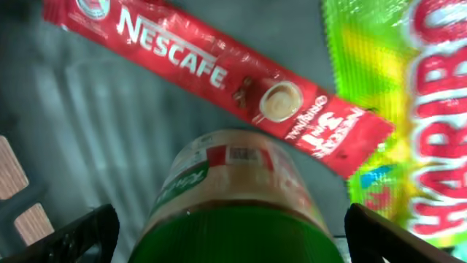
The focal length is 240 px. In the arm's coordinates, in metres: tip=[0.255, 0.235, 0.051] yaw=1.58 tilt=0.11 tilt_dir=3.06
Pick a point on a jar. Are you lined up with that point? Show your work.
Jar: pixel (232, 175)
Where the gripper would land: (231, 173)
Offset right in the image ~ -0.001 m
Offset up in the image ~ 0.026 m
Image right, in the arm's axes = (cos(yaw), sin(yaw)) = (cos(1.58), sin(1.58)) = (-0.009, 1.000)
Image up, in the arm's axes = (-sin(yaw), cos(yaw)) = (-1.000, -0.009)
Move = offset right * image right + offset up * image up = -0.001 * (-0.009, 1.000) + 0.026 * (-1.000, -0.009) = (-0.026, -0.001) m
Target = tip + move = (0.255, 0.235) + (-0.026, -0.001) = (0.229, 0.234) m
Distance to move = sqrt((-0.026)**2 + (-0.001)**2) = 0.026 m
Lined up (within 0.02 m)? 0.026 >= 0.02, so no
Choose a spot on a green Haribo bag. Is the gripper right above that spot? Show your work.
Green Haribo bag: pixel (419, 110)
Where the gripper would land: (231, 173)
Offset right in the image ~ 0.076 m
Offset up in the image ~ 0.040 m
Image right, in the arm's axes = (cos(yaw), sin(yaw)) = (cos(1.58), sin(1.58)) = (-0.009, 1.000)
Image up, in the arm's axes = (-sin(yaw), cos(yaw)) = (-1.000, -0.009)
Move = offset right * image right + offset up * image up = 0.076 * (-0.009, 1.000) + 0.040 * (-1.000, -0.009) = (-0.041, 0.076) m
Target = tip + move = (0.255, 0.235) + (-0.041, 0.076) = (0.214, 0.311) m
Distance to move = sqrt((-0.041)**2 + 0.076**2) = 0.086 m
Lined up (within 0.02 m)? 0.086 >= 0.02, so no
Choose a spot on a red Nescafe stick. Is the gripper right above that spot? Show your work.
Red Nescafe stick: pixel (211, 73)
Where the gripper would land: (231, 173)
Offset right in the image ~ -0.010 m
Offset up in the image ~ 0.053 m
Image right, in the arm's axes = (cos(yaw), sin(yaw)) = (cos(1.58), sin(1.58)) = (-0.009, 1.000)
Image up, in the arm's axes = (-sin(yaw), cos(yaw)) = (-1.000, -0.009)
Move = offset right * image right + offset up * image up = -0.010 * (-0.009, 1.000) + 0.053 * (-1.000, -0.009) = (-0.053, -0.010) m
Target = tip + move = (0.255, 0.235) + (-0.053, -0.010) = (0.202, 0.225) m
Distance to move = sqrt((-0.053)**2 + (-0.010)**2) = 0.054 m
Lined up (within 0.02 m)? 0.054 >= 0.02, so no
